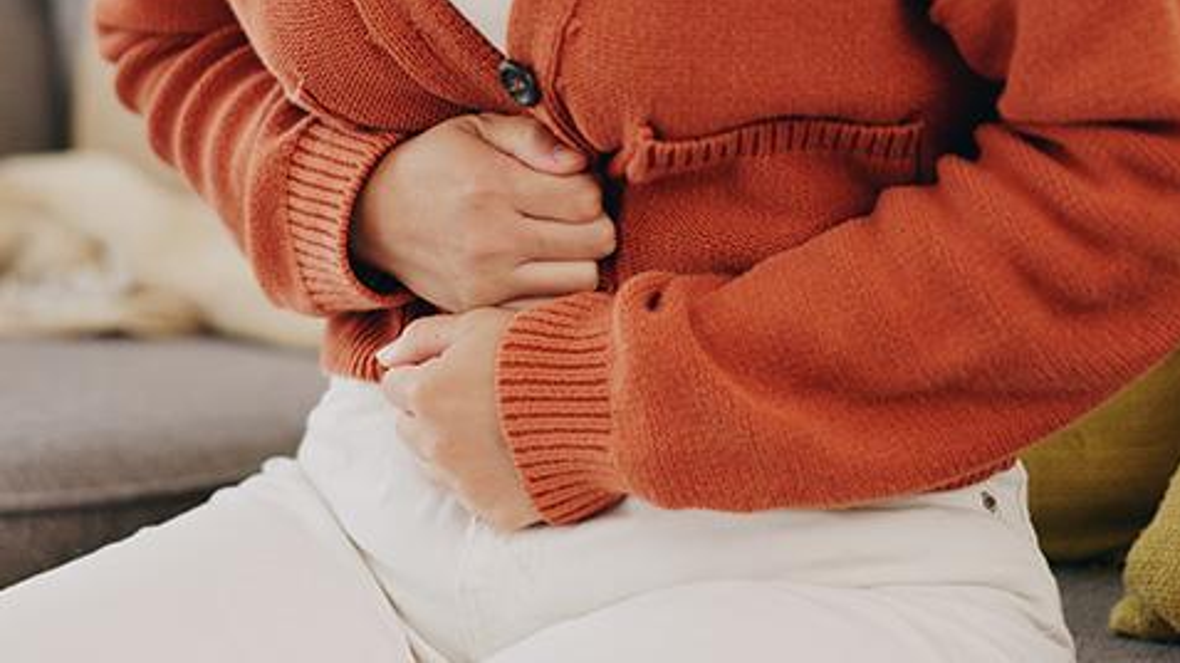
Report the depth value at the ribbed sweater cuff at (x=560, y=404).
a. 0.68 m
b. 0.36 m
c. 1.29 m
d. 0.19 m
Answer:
c
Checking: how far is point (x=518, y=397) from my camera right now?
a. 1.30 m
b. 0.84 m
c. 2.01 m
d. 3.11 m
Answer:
a
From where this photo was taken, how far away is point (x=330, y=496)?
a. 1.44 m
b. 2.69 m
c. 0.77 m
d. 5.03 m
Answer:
a
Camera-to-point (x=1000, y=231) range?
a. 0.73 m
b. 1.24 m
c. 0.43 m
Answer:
b
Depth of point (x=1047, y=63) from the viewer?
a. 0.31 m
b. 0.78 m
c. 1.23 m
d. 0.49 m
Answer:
c
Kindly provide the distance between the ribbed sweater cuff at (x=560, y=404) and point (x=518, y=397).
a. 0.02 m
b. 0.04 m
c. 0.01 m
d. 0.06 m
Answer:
a
